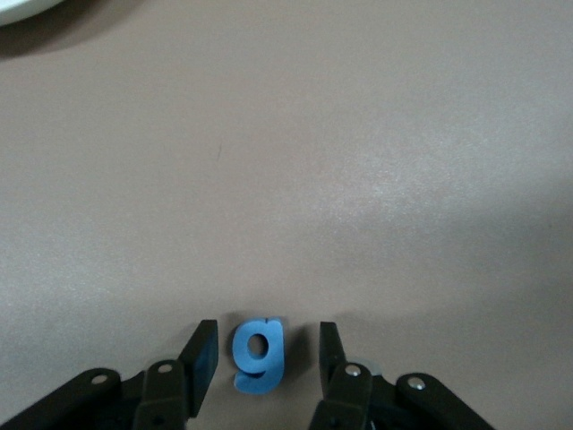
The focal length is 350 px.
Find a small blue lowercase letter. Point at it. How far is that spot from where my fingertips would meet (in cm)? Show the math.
Where the fingertips would meet: at (267, 350), depth ≈ 16.4 cm
Small blue lowercase letter: at (260, 358), depth ≈ 16.2 cm
Ahead = object depth - fingertip depth = 16.2 - 16.4 = -0.2 cm
Right of the fingertips ≈ -0.3 cm
Down from the fingertips ≈ 0.3 cm
Straight-line distance = √(ahead² + right² + down²) = √((-0.2)² + (-0.3)² + 0.3²) = 0.5 cm
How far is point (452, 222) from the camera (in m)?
0.180
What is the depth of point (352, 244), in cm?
17.5
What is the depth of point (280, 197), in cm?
17.6
